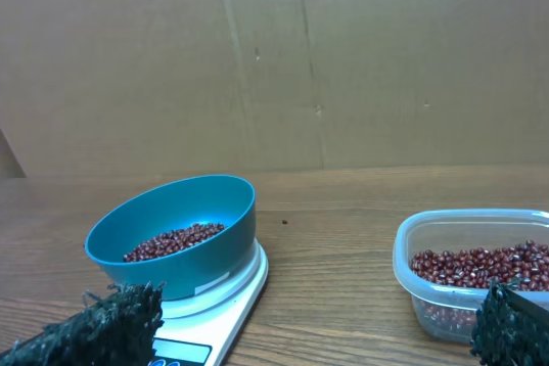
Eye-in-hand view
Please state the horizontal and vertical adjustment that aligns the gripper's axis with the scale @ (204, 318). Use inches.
The alignment correction needed for the scale @ (204, 318) in the tool frame is 4.4 in left and 6.9 in down.
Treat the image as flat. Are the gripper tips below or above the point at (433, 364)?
The gripper tips appear above the point at (433, 364) in the image.
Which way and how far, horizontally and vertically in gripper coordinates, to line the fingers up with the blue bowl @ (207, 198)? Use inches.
Aligning the claw with the blue bowl @ (207, 198) in the tool frame takes 5.9 in left and 4.9 in down.
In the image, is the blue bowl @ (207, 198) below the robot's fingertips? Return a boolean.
False.
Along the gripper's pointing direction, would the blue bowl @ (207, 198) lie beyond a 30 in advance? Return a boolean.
false
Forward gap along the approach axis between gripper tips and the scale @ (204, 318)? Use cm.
The along-axis distance from the fingertips to the scale @ (204, 318) works out to 15.4 cm.
